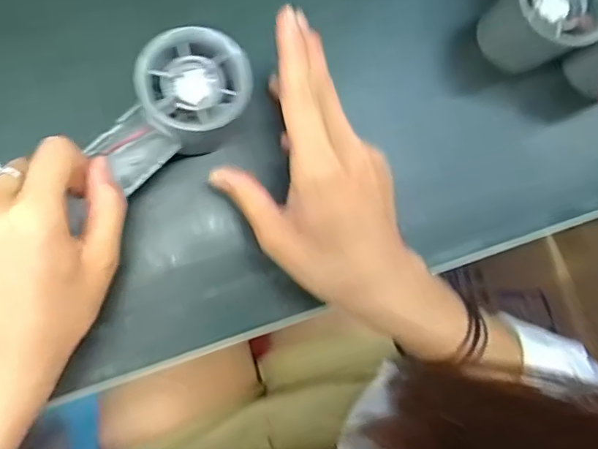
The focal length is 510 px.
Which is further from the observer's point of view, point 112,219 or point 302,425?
point 302,425

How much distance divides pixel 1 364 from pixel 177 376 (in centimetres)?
25.0

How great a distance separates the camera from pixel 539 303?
2.442 feet

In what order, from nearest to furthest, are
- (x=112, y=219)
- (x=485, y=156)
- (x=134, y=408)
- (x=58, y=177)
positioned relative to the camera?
(x=58, y=177) → (x=112, y=219) → (x=485, y=156) → (x=134, y=408)

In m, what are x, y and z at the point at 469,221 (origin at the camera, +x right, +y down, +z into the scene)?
(0.129, -0.005, 0.428)

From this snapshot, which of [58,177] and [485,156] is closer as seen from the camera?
[58,177]

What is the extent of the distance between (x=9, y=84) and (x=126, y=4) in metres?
0.131

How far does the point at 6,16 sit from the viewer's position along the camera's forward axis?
15.59 inches

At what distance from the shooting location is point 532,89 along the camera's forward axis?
356 millimetres

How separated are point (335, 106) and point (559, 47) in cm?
14.2

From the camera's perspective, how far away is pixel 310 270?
0.265 meters

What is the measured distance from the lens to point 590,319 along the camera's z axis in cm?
62.5

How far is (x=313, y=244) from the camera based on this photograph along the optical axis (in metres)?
0.258

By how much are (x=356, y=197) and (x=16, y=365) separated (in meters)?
0.173

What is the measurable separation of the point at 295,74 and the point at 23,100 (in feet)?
1.062

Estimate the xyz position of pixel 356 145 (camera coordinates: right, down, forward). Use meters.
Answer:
(0.027, -0.040, 0.257)

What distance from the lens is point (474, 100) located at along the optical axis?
0.383m

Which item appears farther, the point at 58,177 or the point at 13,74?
the point at 13,74

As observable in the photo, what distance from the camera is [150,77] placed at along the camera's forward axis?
248mm

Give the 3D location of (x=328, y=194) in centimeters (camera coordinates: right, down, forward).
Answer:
(1.3, -1.5, 24.8)

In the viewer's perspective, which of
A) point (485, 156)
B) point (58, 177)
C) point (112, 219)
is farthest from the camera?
point (485, 156)

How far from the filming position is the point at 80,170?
0.237 meters

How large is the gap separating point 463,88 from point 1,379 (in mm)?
344
